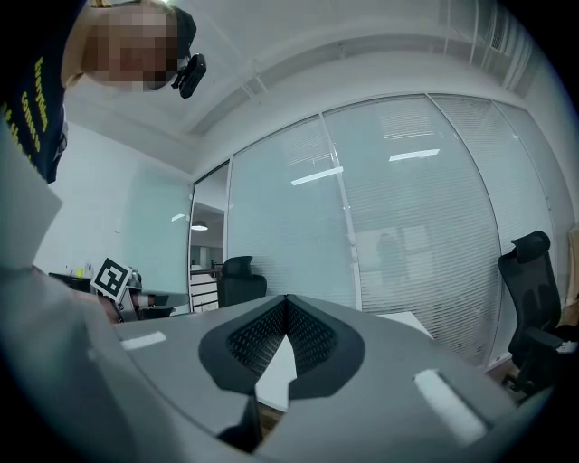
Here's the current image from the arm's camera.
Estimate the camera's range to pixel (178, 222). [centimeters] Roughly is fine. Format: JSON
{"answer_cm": 163}
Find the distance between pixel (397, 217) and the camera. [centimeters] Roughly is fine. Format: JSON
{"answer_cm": 68}
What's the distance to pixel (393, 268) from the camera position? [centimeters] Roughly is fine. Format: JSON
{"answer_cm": 65}
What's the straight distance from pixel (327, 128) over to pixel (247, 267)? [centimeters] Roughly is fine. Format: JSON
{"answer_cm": 128}
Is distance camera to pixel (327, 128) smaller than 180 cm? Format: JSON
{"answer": true}
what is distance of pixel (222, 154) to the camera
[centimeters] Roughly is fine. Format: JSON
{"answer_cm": 162}
